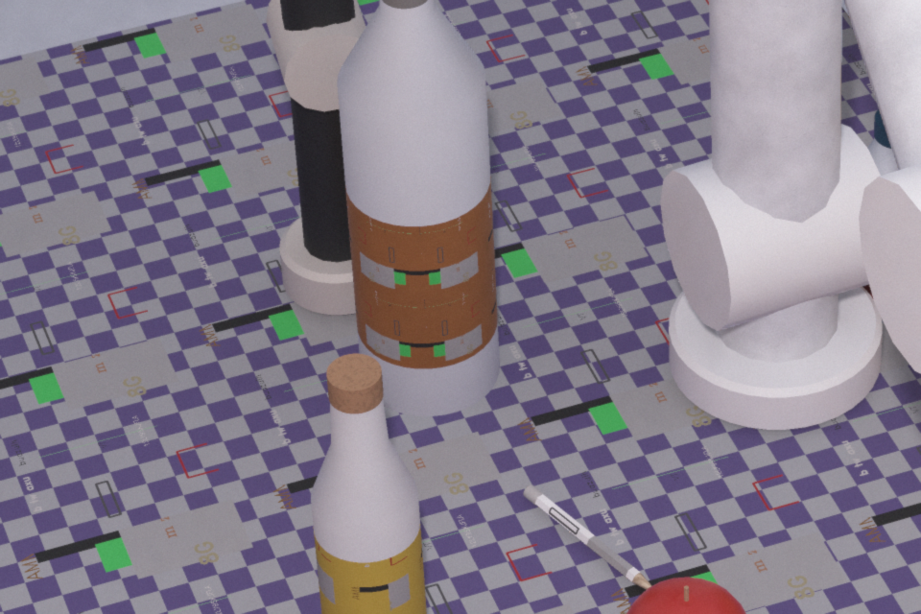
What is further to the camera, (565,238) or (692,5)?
(692,5)

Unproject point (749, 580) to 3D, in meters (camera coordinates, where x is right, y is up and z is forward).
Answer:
(0.171, -0.162, 2.225)

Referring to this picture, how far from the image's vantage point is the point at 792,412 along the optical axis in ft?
7.567

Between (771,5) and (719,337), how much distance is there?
272mm

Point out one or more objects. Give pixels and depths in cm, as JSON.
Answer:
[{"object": "pencil", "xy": [585, 536], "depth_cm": 224.8}]

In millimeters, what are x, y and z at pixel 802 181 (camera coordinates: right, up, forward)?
(203, 74, 2226)

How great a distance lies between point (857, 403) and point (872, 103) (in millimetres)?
306

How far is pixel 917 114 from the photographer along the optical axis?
1.814 meters

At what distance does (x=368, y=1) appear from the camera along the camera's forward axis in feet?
8.765

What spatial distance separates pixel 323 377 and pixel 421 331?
104mm

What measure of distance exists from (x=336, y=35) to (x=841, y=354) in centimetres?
36.8

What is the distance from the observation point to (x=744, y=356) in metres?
2.321

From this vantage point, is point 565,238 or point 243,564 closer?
point 243,564

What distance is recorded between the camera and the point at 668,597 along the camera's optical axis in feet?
6.964

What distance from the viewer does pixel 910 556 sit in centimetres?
223.4

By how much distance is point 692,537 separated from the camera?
2.254 meters

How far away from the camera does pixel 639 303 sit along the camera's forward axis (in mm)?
2415

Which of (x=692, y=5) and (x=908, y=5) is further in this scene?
(x=692, y=5)
